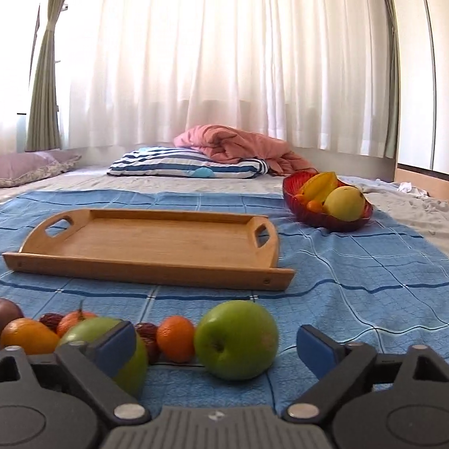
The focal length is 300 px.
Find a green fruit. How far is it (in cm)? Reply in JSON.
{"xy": [344, 204], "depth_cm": 56.5}
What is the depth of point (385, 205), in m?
0.886
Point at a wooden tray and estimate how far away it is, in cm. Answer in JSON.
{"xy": [155, 247], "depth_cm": 43.4}
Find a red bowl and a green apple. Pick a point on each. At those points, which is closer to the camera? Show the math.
Red bowl: at (293, 182), depth ≈ 70.5 cm
Green apple: at (237, 335), depth ≈ 18.9 cm
Depths: 18.9 < 70.5
Closer to the camera: green apple
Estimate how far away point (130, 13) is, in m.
1.403
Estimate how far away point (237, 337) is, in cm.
18.8
